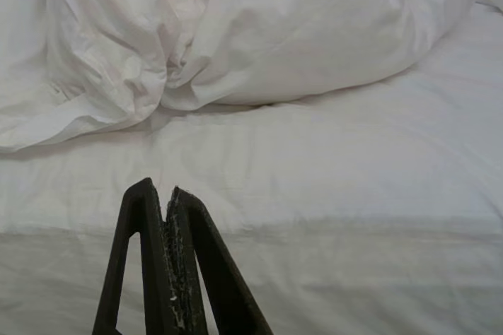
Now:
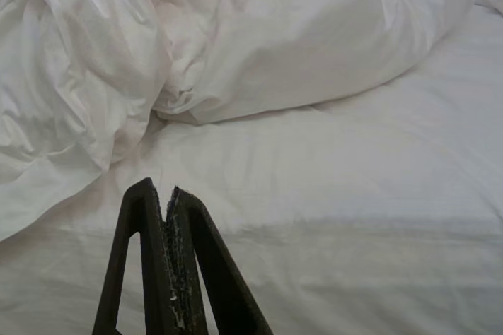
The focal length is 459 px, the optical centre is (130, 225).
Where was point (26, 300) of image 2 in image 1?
[25, 300]
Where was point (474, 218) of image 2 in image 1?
[475, 217]
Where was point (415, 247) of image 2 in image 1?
[416, 247]
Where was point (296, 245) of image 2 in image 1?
[297, 245]
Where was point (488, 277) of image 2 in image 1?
[489, 277]
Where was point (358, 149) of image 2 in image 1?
[359, 148]
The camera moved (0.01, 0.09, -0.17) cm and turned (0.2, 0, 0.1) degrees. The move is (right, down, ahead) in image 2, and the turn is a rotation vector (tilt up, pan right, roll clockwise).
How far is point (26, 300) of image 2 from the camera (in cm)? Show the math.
Same point in image 1: (25, 300)
Lens distortion: small
Without the rotation = (25, 300) rotated by (-0.2, 0, -0.1) degrees = (25, 302)
Parallax in y = 302 - 300 = 2 px, too small to triangulate
Estimated depth ≈ 41.2 cm
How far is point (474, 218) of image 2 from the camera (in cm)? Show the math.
Same point in image 1: (475, 217)
Lens distortion: small
Without the rotation = (475, 217) rotated by (-0.2, 0, -0.1) degrees = (475, 218)
Parallax in x = 475 - 474 = 1 px, too small to triangulate
Estimated depth ≈ 37.5 cm
